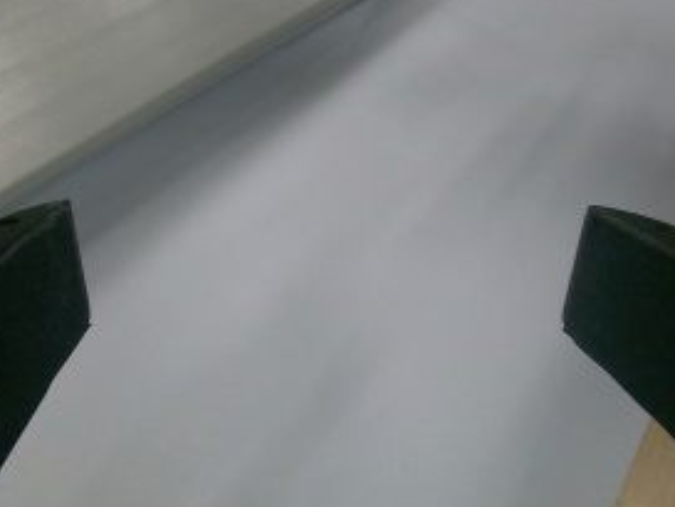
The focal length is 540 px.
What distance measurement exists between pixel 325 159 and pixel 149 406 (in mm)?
143

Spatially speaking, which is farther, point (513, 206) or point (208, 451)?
point (513, 206)

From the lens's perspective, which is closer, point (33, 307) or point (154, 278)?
point (33, 307)

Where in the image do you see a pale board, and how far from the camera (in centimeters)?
(11, 65), 25.6 centimeters

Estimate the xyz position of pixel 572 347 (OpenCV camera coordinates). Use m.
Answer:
(0.094, 0.038, 0.225)

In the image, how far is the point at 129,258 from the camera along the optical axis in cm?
21.9

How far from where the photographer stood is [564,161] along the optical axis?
11.43 inches

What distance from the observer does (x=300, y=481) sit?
17.9 cm

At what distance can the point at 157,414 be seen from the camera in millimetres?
184

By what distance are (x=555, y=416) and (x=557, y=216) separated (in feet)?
0.33

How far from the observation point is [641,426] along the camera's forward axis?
0.21 m

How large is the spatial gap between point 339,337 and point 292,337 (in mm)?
18

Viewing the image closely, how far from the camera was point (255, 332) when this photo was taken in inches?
8.17

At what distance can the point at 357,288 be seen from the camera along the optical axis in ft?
0.74

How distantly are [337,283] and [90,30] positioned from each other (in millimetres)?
198

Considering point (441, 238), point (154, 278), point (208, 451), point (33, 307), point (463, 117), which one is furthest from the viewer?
point (463, 117)

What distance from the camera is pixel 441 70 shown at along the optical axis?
32.3cm

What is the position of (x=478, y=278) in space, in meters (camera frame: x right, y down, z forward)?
(0.060, 0.011, 0.238)
